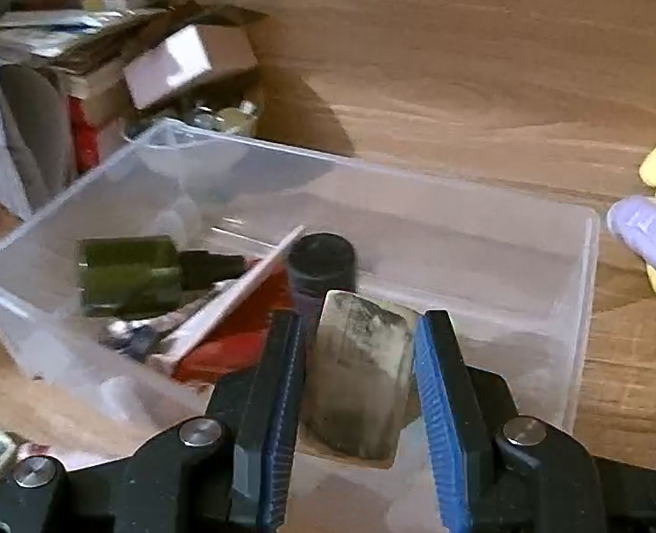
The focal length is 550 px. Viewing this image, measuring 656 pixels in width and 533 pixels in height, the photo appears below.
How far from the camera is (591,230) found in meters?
0.228

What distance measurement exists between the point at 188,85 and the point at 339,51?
0.369ft

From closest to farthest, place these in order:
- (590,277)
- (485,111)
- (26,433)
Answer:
(590,277)
(26,433)
(485,111)

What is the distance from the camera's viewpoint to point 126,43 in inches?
14.05

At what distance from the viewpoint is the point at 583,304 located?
193 mm

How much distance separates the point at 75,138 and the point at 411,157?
0.262 meters

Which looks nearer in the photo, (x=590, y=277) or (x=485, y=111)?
(x=590, y=277)

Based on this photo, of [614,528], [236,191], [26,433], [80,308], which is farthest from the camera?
[236,191]

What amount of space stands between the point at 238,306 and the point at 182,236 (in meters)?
0.092

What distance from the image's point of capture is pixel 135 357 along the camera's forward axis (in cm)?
24.9

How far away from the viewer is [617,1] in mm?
277

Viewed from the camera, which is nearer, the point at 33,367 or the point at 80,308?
the point at 33,367

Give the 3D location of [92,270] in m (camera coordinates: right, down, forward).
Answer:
(-0.118, 0.005, 0.257)

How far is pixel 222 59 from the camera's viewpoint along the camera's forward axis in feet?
1.166

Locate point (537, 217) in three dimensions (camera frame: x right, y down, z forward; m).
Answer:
(0.102, -0.022, 0.252)

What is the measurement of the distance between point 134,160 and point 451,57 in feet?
0.720

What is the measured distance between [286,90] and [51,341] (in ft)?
0.916

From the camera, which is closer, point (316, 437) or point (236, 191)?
point (316, 437)

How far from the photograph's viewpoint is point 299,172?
296mm

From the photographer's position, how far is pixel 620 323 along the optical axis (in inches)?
10.91

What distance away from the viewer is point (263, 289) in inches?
11.73

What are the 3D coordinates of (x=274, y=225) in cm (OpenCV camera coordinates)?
(-3.3, -2.5, 33.3)

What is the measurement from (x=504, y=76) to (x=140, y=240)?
256mm
